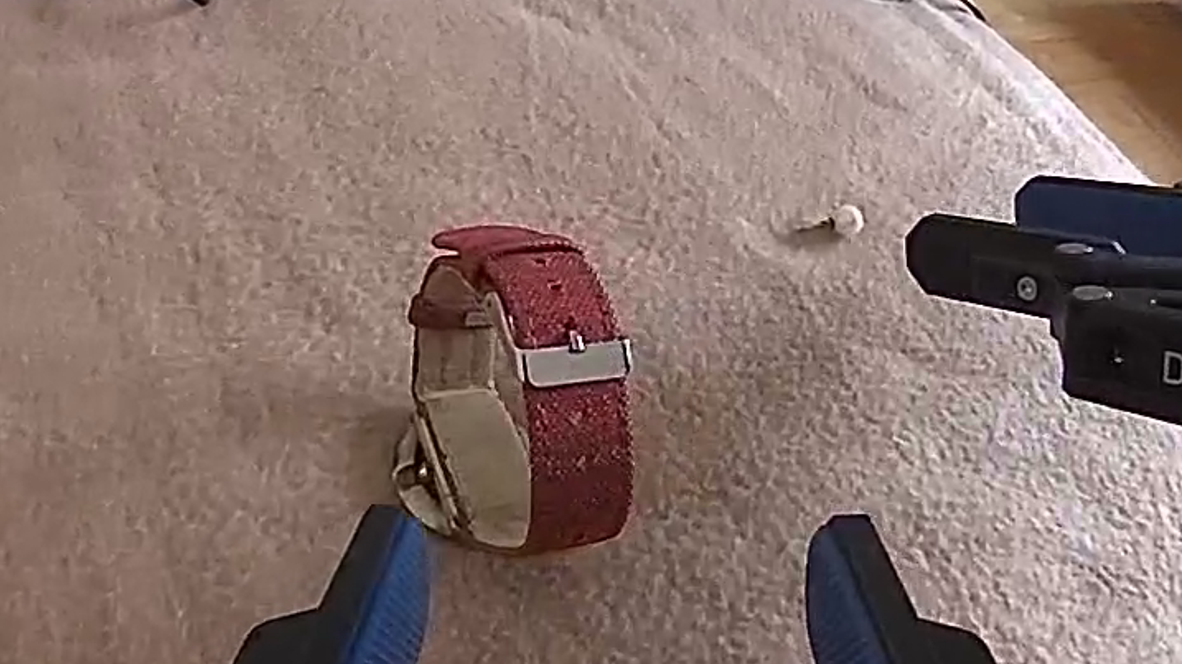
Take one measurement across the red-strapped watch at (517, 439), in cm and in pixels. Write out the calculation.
Actual size: about 5.8 cm
Endpoints: (510, 554), (530, 228)
Size in pixels = sqrt((530 - 510)^2 + (554 - 228)^2) = 327 px
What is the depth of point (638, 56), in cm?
30.7
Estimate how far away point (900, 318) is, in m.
0.256
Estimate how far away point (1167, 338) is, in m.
0.148
